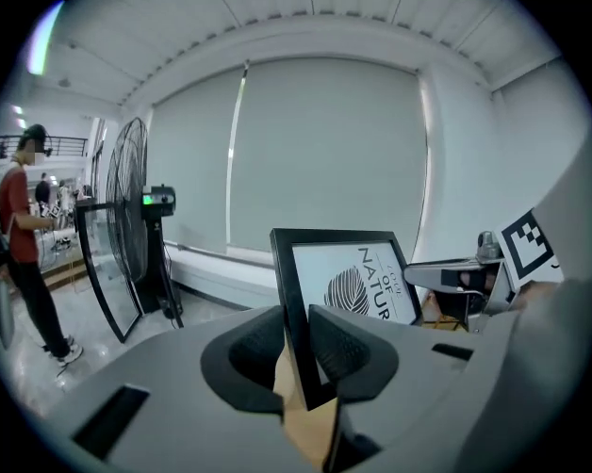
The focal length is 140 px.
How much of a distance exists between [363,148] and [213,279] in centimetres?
203.9

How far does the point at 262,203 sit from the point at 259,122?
870 mm

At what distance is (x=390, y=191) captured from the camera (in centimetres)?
115.7

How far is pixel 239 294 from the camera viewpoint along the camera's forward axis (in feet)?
4.674

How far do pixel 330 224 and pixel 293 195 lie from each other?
44.4cm

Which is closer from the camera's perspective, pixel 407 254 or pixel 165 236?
pixel 407 254

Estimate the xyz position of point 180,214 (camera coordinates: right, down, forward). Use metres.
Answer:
(-1.563, -0.300, 1.619)

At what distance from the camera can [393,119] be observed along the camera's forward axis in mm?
988

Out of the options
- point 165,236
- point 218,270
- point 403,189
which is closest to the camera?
point 403,189

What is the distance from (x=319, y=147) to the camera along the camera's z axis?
118.3cm

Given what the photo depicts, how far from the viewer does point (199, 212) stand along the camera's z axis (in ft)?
5.090

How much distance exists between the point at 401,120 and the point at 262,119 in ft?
4.587

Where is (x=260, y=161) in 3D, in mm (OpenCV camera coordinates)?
(-352, -745, 1301)

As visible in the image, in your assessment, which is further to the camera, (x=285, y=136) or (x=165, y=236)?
(x=165, y=236)

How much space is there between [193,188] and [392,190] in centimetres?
220.3

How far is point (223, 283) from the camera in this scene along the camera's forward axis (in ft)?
4.667

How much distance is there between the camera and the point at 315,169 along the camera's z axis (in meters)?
1.233

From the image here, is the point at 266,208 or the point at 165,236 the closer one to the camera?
the point at 266,208

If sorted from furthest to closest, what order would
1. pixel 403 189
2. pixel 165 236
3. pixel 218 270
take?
1. pixel 165 236
2. pixel 218 270
3. pixel 403 189

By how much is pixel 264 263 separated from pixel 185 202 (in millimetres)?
1319

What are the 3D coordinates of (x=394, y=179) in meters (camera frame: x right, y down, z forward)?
(0.920, -0.536, 1.126)

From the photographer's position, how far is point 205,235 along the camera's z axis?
1599mm

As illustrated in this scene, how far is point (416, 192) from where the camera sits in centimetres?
110.8
